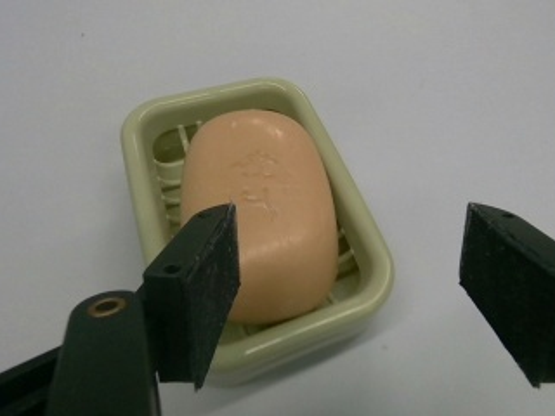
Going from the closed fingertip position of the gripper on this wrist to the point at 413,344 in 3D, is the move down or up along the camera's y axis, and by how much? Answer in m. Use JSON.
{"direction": "down", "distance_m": 0.049}

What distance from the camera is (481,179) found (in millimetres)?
194

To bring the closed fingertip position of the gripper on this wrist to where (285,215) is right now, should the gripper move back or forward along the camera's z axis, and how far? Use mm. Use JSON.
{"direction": "forward", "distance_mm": 19}

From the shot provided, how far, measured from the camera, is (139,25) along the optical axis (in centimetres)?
24.9

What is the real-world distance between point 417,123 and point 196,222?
16.7 centimetres

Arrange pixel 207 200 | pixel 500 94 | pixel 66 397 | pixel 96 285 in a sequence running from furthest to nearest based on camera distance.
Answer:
pixel 500 94 → pixel 96 285 → pixel 207 200 → pixel 66 397

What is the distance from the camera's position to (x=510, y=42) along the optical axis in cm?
25.2

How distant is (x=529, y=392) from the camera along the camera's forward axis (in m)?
0.143

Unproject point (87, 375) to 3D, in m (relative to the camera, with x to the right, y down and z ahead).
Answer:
(-0.026, 0.023, 0.053)

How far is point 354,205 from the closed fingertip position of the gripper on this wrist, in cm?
3.9

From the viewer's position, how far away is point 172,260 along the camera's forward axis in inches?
2.88

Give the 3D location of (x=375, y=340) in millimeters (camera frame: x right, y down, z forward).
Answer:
(41, 55, 153)

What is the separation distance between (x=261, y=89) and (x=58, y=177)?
10.7 centimetres

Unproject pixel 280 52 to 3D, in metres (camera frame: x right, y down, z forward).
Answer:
(0.002, -0.098, 0.239)

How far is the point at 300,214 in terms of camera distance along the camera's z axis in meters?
0.132

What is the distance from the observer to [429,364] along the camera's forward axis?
148 mm

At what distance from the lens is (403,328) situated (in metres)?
0.155

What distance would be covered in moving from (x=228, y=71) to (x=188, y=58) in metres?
0.027

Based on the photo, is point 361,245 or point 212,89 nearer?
point 361,245

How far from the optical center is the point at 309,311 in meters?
0.135

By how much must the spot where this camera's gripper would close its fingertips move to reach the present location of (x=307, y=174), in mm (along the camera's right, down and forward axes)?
(-8, -20, 29)

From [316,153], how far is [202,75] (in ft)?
0.360

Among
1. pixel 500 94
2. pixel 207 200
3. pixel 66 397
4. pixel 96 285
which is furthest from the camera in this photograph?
pixel 500 94

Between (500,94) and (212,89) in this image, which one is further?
(500,94)

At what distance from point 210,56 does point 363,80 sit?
0.095 m

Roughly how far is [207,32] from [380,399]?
23.1 cm

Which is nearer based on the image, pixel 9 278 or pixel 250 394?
pixel 250 394
